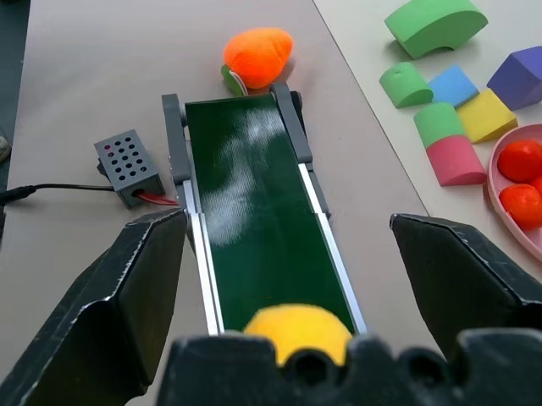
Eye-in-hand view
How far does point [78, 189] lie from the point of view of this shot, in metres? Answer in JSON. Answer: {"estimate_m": 0.289}
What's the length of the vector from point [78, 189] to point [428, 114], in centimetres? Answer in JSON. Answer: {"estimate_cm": 36.0}
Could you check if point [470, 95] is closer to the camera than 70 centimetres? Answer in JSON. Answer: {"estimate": true}
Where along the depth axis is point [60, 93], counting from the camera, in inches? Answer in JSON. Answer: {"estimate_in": 14.7}
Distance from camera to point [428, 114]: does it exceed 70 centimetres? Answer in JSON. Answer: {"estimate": false}
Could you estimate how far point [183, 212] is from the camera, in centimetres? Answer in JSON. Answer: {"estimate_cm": 10.1}
